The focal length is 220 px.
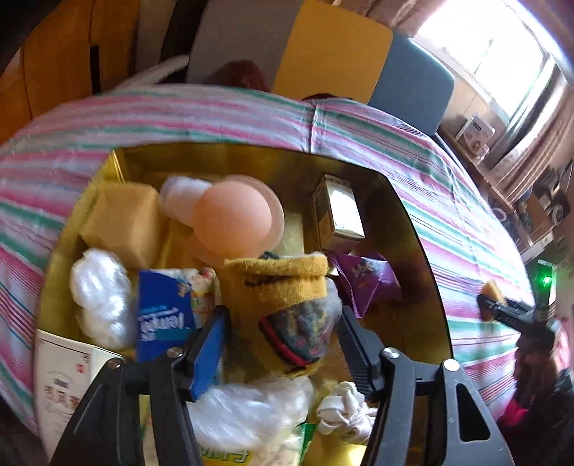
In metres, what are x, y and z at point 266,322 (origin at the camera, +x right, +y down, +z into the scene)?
(-0.007, 0.033, 0.097)

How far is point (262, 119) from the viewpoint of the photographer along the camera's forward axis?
0.987 feet

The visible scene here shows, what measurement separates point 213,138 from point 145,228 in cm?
17.6

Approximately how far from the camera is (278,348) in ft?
0.304

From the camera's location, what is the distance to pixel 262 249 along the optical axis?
0.491ft

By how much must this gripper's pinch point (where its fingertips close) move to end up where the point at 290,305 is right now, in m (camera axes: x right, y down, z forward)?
(0.004, -0.010, -0.034)

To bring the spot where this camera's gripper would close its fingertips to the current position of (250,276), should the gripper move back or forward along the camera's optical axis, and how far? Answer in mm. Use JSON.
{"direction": "back", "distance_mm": 28}

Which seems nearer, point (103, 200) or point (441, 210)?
point (103, 200)

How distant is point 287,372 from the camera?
9.6 centimetres

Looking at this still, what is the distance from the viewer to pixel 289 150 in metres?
0.186

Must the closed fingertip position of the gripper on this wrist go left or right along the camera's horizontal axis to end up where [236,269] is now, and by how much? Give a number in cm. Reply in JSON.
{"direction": "left", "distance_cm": 2.2}

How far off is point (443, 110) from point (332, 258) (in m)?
1.065

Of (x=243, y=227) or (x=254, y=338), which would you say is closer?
(x=254, y=338)

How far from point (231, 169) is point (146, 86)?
385 millimetres

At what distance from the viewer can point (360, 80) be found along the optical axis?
2.066 ft

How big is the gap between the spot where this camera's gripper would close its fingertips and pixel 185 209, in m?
0.097

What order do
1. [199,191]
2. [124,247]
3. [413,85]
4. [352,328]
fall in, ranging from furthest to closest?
1. [413,85]
2. [199,191]
3. [124,247]
4. [352,328]

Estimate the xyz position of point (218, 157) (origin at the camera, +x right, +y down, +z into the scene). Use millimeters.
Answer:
(-58, -84, 182)

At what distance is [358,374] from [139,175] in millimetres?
236

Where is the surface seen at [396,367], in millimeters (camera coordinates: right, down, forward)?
(41, 42, 63)

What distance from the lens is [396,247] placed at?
0.616ft

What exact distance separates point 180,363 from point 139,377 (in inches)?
0.72

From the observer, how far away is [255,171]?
0.199 meters

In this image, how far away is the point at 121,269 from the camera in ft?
0.384

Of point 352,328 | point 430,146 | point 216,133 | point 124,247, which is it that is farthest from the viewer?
point 430,146

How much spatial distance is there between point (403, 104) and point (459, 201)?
22.79 inches

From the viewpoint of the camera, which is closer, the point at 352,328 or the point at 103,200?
the point at 352,328
